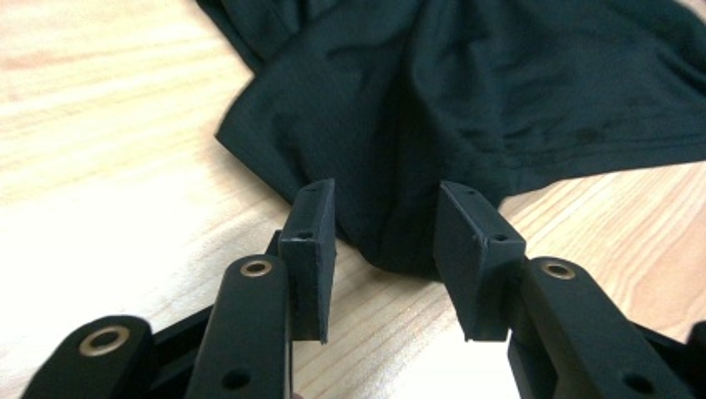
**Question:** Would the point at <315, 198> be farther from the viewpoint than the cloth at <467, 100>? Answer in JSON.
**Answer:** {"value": false}

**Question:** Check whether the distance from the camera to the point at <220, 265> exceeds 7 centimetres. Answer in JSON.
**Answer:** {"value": true}

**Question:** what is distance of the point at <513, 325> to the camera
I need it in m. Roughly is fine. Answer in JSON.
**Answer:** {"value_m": 0.07}

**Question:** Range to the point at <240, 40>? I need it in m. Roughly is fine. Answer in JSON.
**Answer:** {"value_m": 0.17}

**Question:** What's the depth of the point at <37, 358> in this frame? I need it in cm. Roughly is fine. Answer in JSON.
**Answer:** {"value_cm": 10}

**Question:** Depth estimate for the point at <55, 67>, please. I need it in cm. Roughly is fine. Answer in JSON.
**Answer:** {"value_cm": 15}

